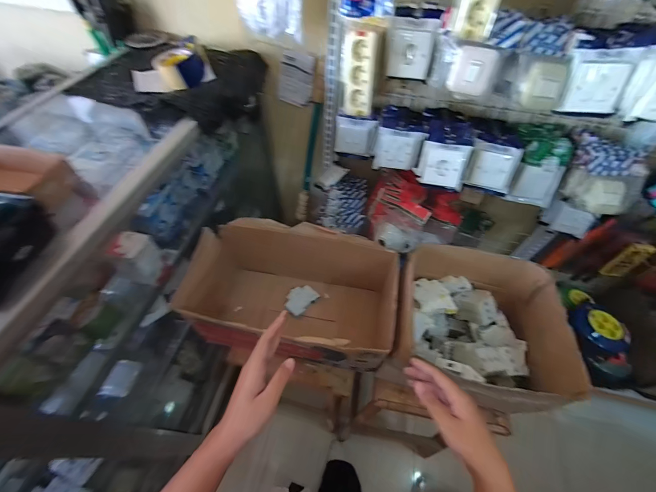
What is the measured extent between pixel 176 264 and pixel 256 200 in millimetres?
597

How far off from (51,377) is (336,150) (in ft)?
2.814

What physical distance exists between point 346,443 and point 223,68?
144.4cm

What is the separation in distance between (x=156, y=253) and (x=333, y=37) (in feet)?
2.333

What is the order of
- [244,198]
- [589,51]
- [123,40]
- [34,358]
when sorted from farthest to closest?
[244,198]
[123,40]
[589,51]
[34,358]

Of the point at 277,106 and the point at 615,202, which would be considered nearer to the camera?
the point at 615,202

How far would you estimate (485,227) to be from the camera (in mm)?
1115

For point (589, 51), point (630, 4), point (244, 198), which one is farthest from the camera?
point (244, 198)

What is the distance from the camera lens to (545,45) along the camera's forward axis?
0.541 m

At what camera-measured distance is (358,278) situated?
707 millimetres

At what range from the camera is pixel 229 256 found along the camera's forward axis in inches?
26.98

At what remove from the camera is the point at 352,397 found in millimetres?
1038

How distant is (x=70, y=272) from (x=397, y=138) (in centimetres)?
74.4

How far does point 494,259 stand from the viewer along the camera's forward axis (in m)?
0.624

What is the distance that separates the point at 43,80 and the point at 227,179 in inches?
30.43

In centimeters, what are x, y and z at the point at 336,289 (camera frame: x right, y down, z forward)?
(2.5, 12.3, 79.2)

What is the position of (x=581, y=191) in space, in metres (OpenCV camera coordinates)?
(0.678, -0.146, 0.749)

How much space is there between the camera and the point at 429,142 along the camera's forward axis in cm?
71.2

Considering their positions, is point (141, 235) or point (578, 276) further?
point (578, 276)

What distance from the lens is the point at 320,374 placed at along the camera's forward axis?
0.672 meters

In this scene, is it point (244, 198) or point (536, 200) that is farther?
point (244, 198)

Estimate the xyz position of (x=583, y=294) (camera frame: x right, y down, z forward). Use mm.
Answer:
(1243, 237, 1362)

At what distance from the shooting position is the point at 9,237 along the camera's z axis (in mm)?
353
